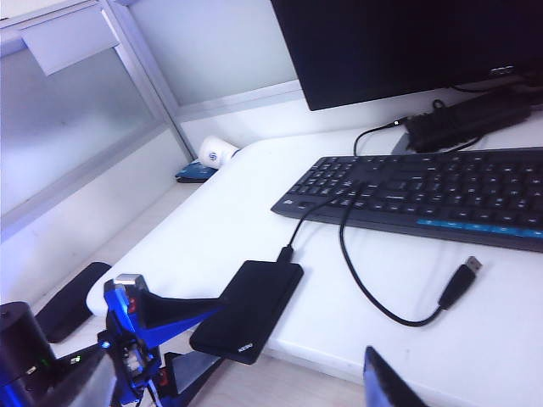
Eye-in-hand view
Which one is closer to the lens, the surface at column 398, row 59 or the surface at column 421, row 97, in this image?

The surface at column 398, row 59.

Depth reading at the surface at column 447, row 337?

About 29.9 centimeters.

i need the depth for the surface at column 182, row 282

About 49.7 centimeters.

